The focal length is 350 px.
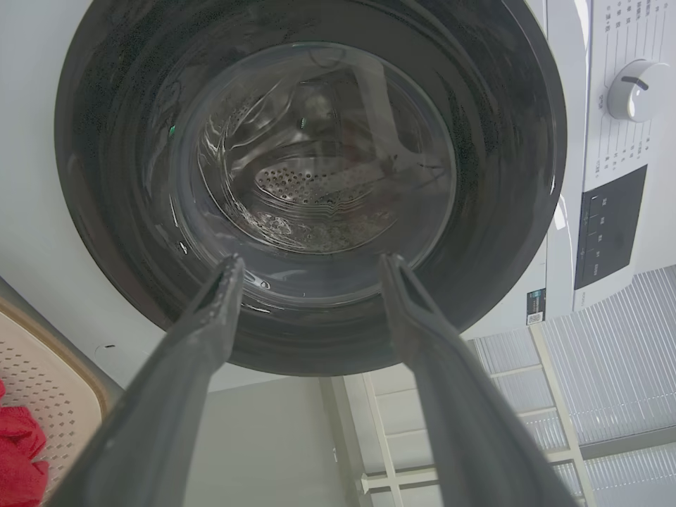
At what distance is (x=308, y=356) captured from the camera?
0.468 m

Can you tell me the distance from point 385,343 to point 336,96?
304 millimetres

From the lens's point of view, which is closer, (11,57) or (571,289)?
(11,57)

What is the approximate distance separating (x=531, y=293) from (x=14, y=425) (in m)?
0.683

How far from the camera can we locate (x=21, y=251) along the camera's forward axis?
1.423ft

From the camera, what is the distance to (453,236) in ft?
1.287

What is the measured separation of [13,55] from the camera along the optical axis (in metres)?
0.299

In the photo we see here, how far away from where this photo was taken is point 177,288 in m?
0.416

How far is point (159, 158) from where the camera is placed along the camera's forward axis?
0.350 m

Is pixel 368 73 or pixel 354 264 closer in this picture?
pixel 368 73

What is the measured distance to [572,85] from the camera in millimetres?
337

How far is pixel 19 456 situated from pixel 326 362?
38.2 cm

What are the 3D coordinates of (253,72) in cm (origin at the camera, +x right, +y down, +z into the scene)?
(-8.2, -17.7, 32.5)

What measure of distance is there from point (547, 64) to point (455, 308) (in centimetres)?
26.5

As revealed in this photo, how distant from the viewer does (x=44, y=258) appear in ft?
1.444

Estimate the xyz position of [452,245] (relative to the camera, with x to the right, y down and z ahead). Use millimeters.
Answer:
(128, -10, 397)

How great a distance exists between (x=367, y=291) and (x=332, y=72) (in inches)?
10.25

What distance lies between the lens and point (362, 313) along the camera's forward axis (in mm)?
452

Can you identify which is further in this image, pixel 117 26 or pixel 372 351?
pixel 372 351

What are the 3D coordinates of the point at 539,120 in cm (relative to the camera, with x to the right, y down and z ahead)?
(17.7, -11.7, 30.5)

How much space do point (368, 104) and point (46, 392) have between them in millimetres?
528
